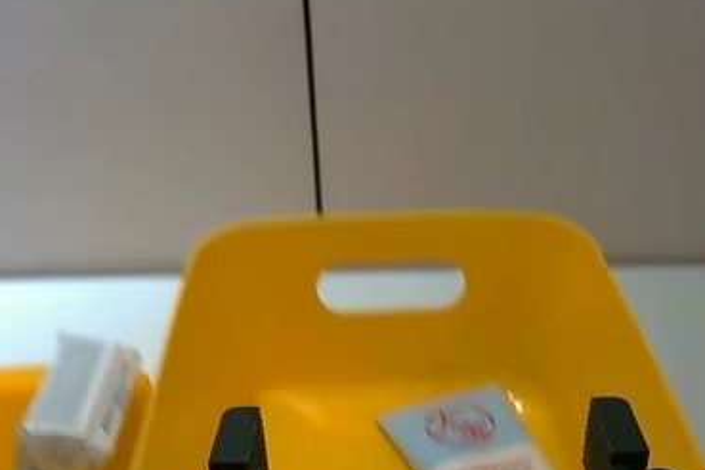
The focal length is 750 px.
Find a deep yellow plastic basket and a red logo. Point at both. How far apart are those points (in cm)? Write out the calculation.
Deep yellow plastic basket: at (539, 325), depth: about 41.5 cm
Red logo: at (467, 425), depth: about 41.3 cm
Gap across the image: about 6.8 cm
Depth gap = 41.5 - 41.3 = 0.2 cm
Distance = sqrt(gap across the image^2 + depth gap^2) = sqrt(6.8^2 + 0.2^2) = 6.8 cm
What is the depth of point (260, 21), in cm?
39.3
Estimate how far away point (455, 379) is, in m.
0.44
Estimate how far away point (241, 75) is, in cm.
41.4
